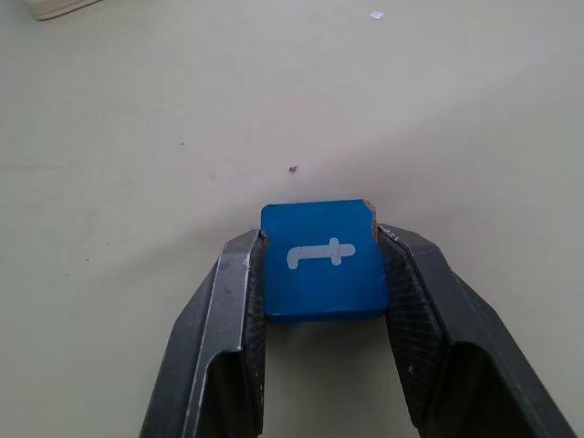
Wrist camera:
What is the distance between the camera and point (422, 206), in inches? The depth is 4.6 inches.
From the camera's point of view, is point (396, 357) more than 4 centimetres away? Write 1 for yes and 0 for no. 1
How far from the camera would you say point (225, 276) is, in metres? Around 0.072 metres.
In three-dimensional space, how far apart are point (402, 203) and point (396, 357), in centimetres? Looks like 5.4 centimetres.
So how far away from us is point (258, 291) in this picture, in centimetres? 8.0 centimetres.
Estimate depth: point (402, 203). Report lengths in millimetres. Its depth is about 117 millimetres.
